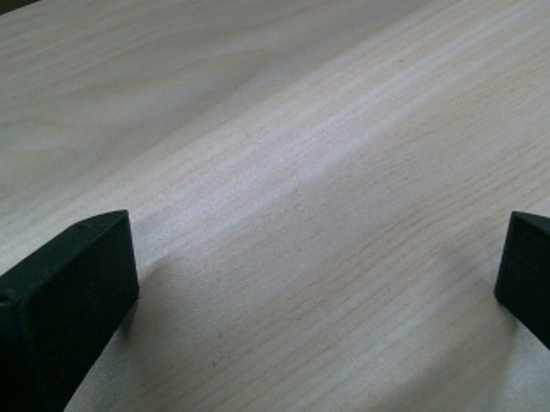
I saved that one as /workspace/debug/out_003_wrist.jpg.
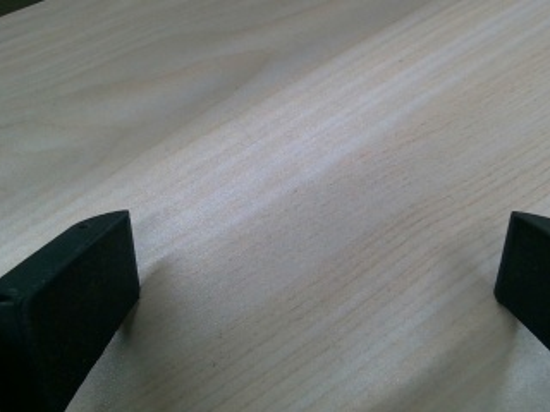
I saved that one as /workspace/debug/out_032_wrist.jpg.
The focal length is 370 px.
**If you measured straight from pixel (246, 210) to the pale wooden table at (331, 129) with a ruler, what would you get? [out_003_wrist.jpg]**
5.6cm

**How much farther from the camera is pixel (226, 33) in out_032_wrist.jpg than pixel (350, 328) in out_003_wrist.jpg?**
7.8cm

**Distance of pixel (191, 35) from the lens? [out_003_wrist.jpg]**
21.0cm

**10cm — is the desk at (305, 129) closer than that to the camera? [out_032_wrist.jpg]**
nope

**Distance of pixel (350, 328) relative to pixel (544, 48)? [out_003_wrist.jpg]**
18.4cm

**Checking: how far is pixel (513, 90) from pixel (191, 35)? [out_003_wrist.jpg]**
17.2cm

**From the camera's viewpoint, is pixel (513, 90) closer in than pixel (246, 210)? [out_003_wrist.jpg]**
nope

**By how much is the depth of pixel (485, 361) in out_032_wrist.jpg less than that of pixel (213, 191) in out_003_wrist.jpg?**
3.5cm

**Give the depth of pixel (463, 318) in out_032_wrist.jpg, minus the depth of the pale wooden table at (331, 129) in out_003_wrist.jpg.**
-4.1cm

